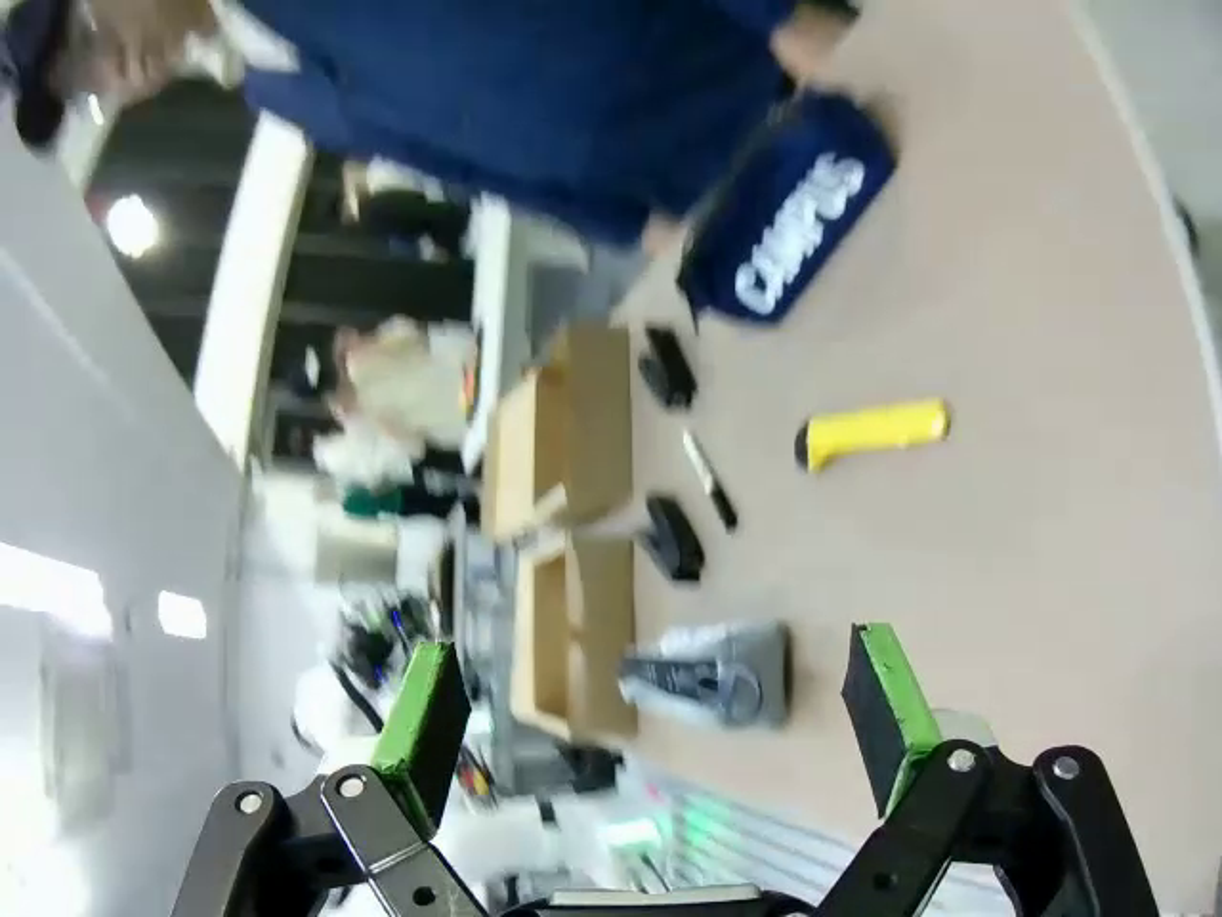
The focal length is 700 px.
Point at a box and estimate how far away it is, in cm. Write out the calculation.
Pixel: (575, 621)
Endpoints: (572, 537), (572, 740)
Apparent size = 740 - 537 = 203 px
Real size ≈ 24.3 cm
Distance from the camera = focal length · real size / apparent size = 700 · 24.3 / 203 = 83.8 cm
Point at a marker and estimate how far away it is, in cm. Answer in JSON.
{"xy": [711, 486], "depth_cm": 65.8}
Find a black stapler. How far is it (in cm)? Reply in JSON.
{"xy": [673, 543], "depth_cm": 68.7}
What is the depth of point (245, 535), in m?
5.873
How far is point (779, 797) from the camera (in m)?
0.512
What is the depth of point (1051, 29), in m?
0.287
